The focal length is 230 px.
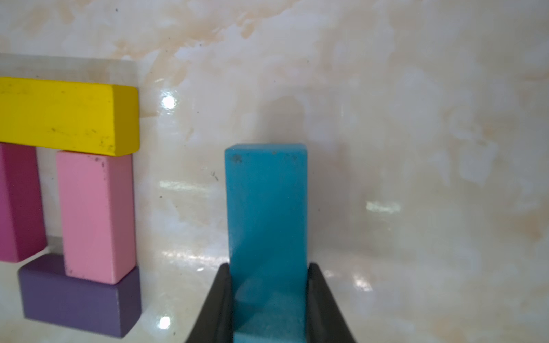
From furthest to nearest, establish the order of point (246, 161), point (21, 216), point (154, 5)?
1. point (21, 216)
2. point (154, 5)
3. point (246, 161)

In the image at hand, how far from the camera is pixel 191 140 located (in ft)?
0.369

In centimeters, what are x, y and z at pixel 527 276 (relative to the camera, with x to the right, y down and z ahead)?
(11.0, 4.3, 10.2)

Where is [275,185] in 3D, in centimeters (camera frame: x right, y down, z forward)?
(0.0, 0.4, 8.2)

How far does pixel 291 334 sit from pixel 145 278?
0.294ft

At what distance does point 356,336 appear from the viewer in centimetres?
12.0

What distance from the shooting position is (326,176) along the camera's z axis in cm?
10.6

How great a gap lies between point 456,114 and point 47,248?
225mm

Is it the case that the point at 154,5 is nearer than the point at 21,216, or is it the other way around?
the point at 154,5

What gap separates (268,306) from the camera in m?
0.088

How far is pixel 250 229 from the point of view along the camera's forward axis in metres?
0.085

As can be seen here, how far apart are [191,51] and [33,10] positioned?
0.087m

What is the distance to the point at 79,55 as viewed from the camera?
0.113 m

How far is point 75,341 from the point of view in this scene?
15.1 cm

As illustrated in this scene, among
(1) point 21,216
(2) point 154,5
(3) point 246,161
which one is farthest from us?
(1) point 21,216

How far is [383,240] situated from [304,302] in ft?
0.154

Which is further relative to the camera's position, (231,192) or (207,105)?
(207,105)

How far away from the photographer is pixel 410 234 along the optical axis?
0.106 meters

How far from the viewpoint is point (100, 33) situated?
0.357 feet

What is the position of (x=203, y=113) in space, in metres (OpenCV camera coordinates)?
(-0.034, -0.027, 0.109)

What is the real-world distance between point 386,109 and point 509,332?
110 millimetres

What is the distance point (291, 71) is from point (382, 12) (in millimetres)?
43

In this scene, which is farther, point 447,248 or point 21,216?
point 21,216
